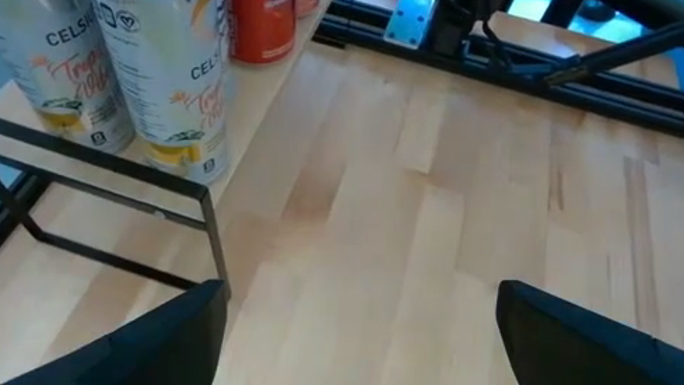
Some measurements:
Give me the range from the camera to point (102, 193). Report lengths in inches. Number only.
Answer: 12.0
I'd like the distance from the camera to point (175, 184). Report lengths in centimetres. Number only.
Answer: 26.9
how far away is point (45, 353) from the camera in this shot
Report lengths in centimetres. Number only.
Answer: 36.4
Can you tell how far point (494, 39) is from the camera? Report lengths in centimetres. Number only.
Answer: 64.2
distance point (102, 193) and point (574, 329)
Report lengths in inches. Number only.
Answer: 12.1
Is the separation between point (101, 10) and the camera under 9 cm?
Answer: no
